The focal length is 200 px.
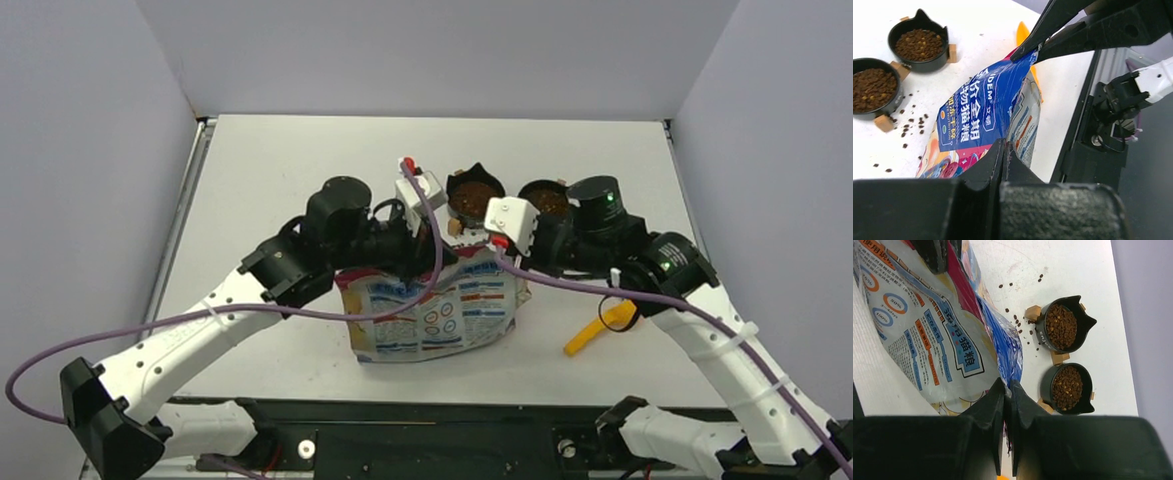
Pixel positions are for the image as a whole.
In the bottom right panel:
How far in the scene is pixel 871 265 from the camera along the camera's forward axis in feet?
0.594

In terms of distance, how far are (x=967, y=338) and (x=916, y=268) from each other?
70 mm

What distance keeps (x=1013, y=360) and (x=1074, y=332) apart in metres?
0.378

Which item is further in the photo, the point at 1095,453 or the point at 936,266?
the point at 936,266

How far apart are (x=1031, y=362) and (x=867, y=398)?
0.330 meters

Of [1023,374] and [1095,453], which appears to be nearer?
[1095,453]

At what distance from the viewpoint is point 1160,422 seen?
60.3 centimetres

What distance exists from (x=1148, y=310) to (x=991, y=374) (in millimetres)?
584

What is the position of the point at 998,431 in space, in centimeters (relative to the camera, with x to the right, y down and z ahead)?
(-0.6, 3.1, 8.5)

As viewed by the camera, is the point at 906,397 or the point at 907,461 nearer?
the point at 907,461

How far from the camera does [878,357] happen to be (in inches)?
13.47

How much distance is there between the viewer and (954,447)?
0.032 metres

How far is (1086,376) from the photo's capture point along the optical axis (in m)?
0.484

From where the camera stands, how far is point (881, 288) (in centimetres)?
19.4

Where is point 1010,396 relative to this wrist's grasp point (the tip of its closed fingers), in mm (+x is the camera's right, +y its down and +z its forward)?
(2, 3, -35)

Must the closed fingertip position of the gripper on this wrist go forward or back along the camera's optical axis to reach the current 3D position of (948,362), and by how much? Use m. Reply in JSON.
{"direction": "forward", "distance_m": 0.026}

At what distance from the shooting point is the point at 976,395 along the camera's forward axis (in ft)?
0.528

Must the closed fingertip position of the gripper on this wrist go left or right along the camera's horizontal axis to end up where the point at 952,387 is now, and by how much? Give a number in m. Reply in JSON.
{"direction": "left", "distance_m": 0.051}

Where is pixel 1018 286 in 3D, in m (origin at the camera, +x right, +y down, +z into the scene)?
(0.015, -0.168, 0.455)

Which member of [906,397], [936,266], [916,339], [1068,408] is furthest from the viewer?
[1068,408]

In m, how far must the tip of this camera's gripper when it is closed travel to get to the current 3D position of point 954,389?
0.057

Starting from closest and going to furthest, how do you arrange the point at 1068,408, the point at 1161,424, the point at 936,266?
the point at 936,266 → the point at 1068,408 → the point at 1161,424

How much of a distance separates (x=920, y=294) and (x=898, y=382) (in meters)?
0.241

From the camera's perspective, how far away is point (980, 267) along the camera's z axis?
0.417m

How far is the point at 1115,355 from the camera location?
0.594 m

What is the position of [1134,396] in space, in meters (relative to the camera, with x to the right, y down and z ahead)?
(0.400, 0.122, 0.635)

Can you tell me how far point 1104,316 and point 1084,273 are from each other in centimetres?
13.8
